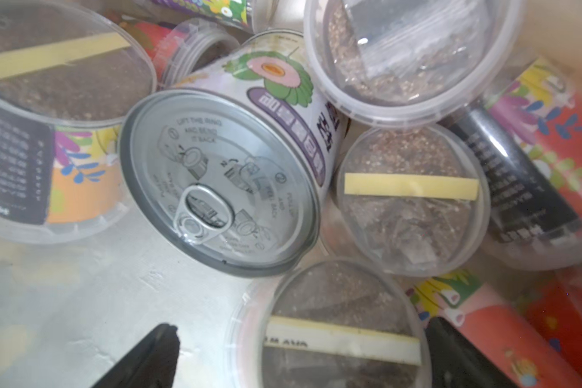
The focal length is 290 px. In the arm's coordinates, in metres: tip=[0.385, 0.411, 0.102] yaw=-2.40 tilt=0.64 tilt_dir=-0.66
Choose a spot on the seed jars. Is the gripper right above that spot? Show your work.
Seed jars: pixel (414, 197)
Where the gripper would land: (322, 288)
Error right in the image ≈ 0.040 m
Error up in the image ≈ 0.046 m
Image right, in the arm's axes = (cos(yaw), sin(yaw)) = (cos(-2.40), sin(-2.40)) = (-0.737, -0.675)
Image up, in the arm's axes = (-sin(yaw), cos(yaw)) = (0.675, -0.737)
Move = error right × image right + error up × image up = 0.040 × (-0.737, -0.675) + 0.046 × (0.675, -0.737) = (0.002, -0.061) m
New position = tip + move = (0.385, 0.411) + (0.002, -0.061) = (0.387, 0.350) m
Length of the move = √(0.002² + (-0.061)²) = 0.061 m
Lined up (within 0.02 m)? 0.061 ≥ 0.02, so no
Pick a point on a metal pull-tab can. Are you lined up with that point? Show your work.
Metal pull-tab can: pixel (220, 180)
Where the gripper would land: (322, 288)
Error right in the image ≈ -0.036 m
Error up in the image ≈ 0.052 m
Image right, in the arm's axes = (cos(yaw), sin(yaw)) = (cos(-2.40), sin(-2.40)) = (-0.737, -0.675)
Image up, in the arm's axes = (-sin(yaw), cos(yaw)) = (0.675, -0.737)
Move = error right × image right + error up × image up = -0.036 × (-0.737, -0.675) + 0.052 × (0.675, -0.737) = (0.062, -0.014) m
New position = tip + move = (0.385, 0.411) + (0.062, -0.014) = (0.447, 0.397) m
Length of the move = √(0.062² + (-0.014)²) = 0.064 m
Lined up (within 0.02 m)? 0.064 ≥ 0.02, so no
